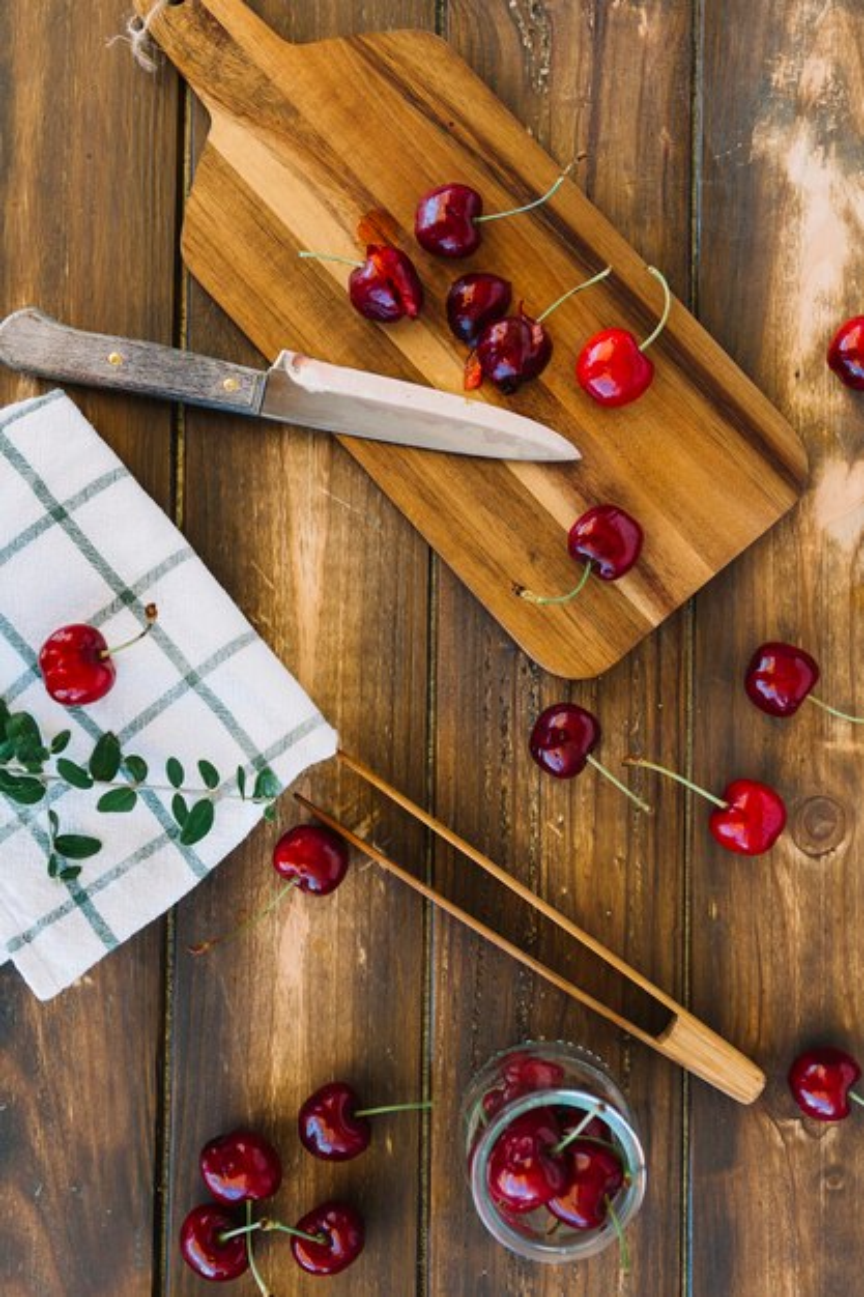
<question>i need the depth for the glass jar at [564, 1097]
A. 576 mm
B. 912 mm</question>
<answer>A</answer>
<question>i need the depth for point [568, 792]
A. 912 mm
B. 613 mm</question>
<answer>B</answer>
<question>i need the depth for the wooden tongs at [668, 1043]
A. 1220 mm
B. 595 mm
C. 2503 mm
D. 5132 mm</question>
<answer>B</answer>
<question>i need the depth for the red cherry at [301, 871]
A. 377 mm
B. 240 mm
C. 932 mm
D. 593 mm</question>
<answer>D</answer>
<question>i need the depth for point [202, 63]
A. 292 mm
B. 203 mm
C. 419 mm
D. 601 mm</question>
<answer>D</answer>
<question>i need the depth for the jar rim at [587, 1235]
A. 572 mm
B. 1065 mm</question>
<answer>A</answer>
